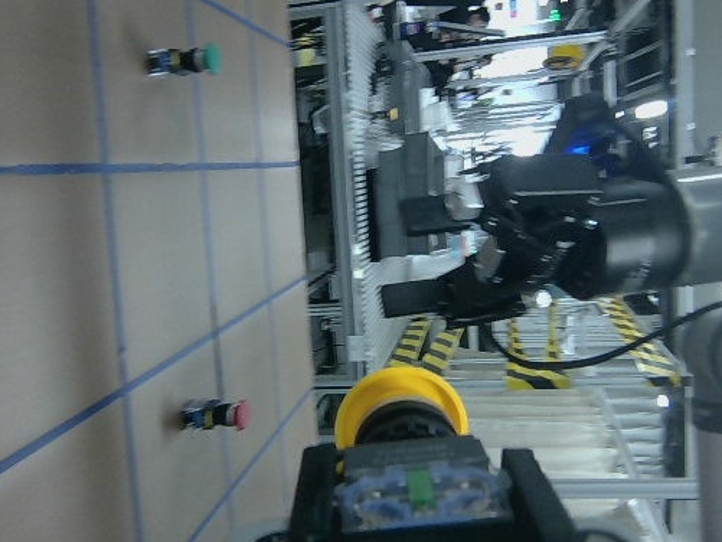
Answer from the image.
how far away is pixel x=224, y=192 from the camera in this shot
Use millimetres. Pixel x=224, y=192 sits about 1016 mm away.
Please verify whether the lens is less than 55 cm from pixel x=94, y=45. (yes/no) No
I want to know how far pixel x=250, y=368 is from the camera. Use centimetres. 110.2 cm from the camera.
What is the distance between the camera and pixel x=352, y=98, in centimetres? It's about 204.7 cm away.
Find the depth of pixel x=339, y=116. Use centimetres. 199.2 cm or so.
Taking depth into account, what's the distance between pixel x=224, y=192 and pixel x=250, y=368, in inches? Somewhere around 11.5 in.
